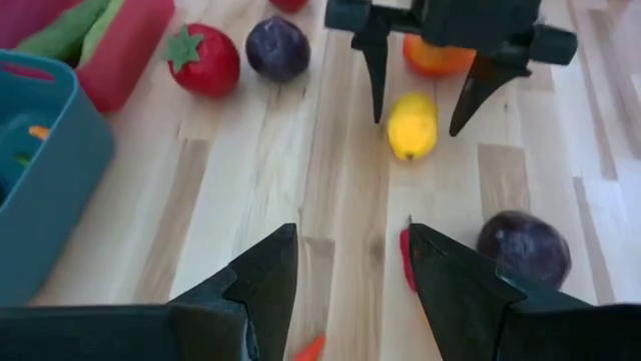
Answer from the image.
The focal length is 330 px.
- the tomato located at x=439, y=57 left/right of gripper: right
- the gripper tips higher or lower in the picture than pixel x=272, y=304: higher
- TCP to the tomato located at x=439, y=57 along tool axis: 242 millimetres
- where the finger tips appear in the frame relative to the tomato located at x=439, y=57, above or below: below
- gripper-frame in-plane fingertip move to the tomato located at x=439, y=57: 101 millimetres right, then 64 millimetres up
